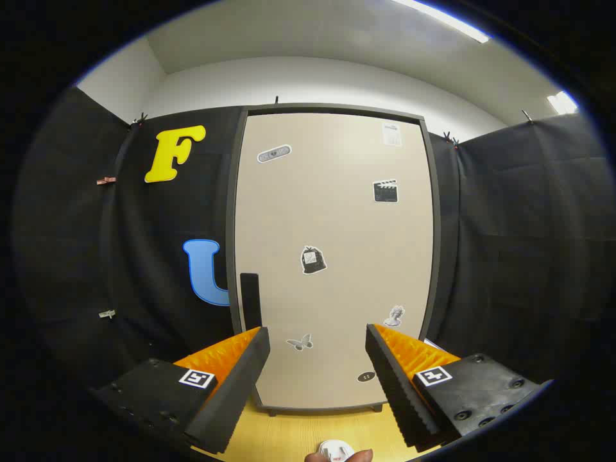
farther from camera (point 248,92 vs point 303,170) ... point 248,92
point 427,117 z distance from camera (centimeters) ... 88.3
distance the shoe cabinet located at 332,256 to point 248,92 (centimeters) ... 105.3
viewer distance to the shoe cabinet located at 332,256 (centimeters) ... 32.3
